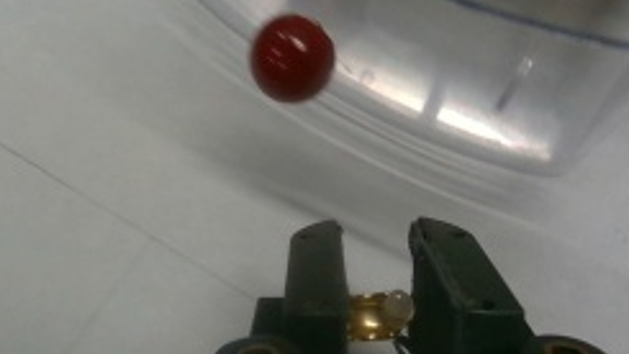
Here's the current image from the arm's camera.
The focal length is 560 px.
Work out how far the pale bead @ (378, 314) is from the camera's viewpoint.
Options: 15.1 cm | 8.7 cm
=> 8.7 cm
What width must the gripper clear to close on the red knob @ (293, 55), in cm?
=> 1.7 cm
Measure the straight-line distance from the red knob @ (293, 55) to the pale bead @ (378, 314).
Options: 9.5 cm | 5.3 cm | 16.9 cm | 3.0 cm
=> 5.3 cm
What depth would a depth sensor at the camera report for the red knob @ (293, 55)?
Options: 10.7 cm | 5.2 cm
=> 10.7 cm
